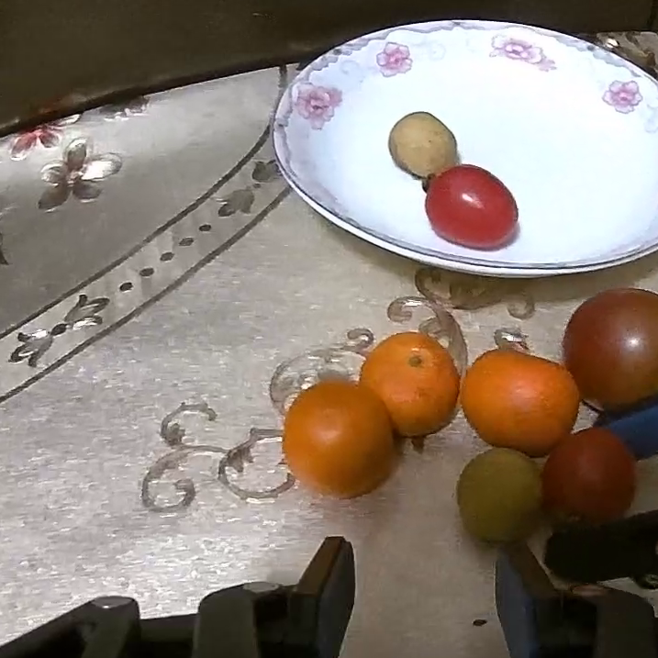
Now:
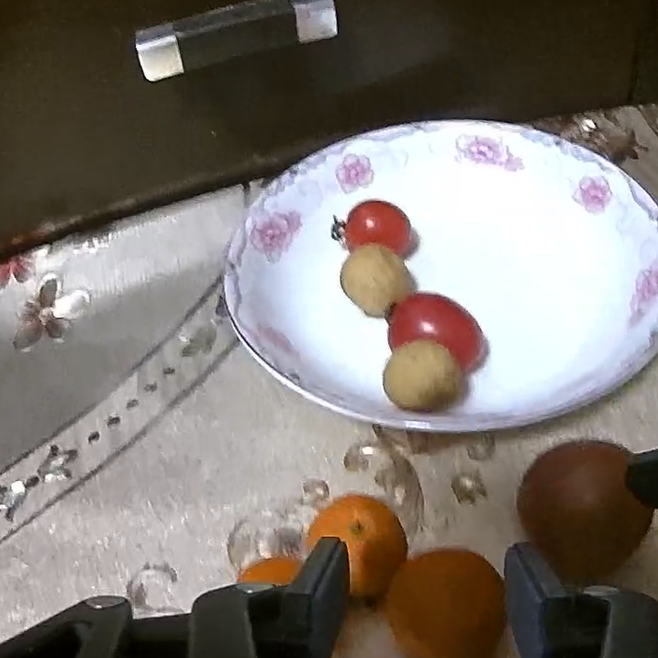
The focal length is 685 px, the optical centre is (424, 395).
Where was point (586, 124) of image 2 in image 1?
[610, 42]
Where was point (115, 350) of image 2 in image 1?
[148, 208]
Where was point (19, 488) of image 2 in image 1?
[44, 336]
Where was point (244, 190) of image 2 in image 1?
[280, 72]
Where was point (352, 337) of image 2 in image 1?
[401, 194]
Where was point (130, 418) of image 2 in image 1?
[165, 270]
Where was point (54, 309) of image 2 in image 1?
[83, 173]
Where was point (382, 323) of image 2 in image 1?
[423, 190]
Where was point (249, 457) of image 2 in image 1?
[291, 305]
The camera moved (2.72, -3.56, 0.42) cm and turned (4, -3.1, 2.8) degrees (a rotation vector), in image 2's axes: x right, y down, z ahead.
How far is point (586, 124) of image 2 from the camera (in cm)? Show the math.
Same point in image 1: (610, 42)
Lens distortion: too large to triangulate
Depth ≈ 35.9 cm
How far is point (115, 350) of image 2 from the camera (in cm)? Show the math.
Same point in image 1: (148, 208)
Lens distortion: too large to triangulate
Depth ≈ 27.3 cm
